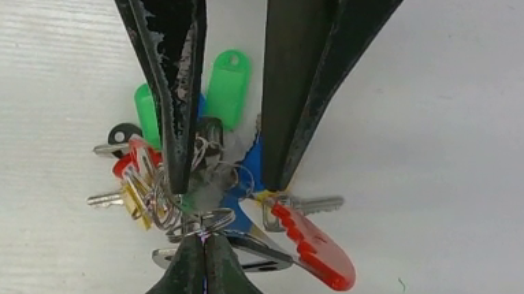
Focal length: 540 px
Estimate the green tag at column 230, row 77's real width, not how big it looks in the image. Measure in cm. 2.2
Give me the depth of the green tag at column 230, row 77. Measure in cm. 31.2
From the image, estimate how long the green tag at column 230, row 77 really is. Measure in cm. 4.2
